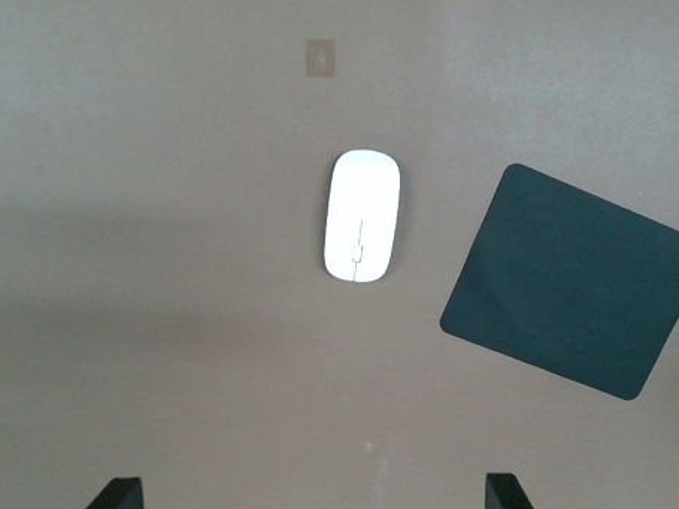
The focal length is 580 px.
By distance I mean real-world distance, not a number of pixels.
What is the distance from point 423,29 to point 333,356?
292mm

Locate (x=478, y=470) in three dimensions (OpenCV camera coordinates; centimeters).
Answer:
(13.4, 20.9, 54.8)

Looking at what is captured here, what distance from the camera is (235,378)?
529mm

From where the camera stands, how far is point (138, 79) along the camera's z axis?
0.482 m

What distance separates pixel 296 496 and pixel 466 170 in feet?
1.128

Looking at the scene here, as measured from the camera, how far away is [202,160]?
495 millimetres

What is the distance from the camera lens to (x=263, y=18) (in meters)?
0.475

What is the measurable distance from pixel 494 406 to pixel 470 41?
12.88 inches

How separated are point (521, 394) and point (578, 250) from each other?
0.144m

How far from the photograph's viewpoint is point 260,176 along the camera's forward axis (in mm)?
498

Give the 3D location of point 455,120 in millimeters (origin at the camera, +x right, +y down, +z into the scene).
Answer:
(99, -114, 491)

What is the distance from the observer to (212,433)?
0.538m

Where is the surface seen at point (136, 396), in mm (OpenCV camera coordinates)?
(-186, 130, 531)

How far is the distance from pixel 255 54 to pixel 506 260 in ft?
0.911

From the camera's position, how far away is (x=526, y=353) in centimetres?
52.7

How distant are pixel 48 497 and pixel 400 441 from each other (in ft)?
1.113

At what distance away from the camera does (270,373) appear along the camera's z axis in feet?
1.734

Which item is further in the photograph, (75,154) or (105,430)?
(105,430)

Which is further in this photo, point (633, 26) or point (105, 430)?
point (105, 430)

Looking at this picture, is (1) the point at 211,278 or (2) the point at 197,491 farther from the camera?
(2) the point at 197,491

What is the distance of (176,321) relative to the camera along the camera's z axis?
519 mm
